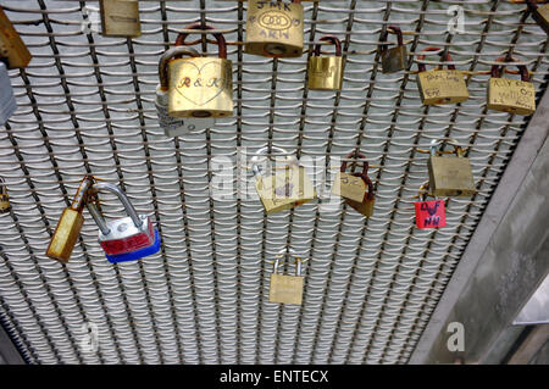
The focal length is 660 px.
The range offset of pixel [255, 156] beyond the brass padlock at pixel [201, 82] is 131 millimeters.
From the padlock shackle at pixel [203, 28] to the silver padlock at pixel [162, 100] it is 60 millimeters.
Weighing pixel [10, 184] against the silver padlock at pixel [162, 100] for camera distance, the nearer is the silver padlock at pixel [162, 100].
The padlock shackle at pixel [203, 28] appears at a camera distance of 472 millimeters.
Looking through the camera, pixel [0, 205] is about 543 millimeters away.
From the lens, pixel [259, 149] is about 576 millimeters away.
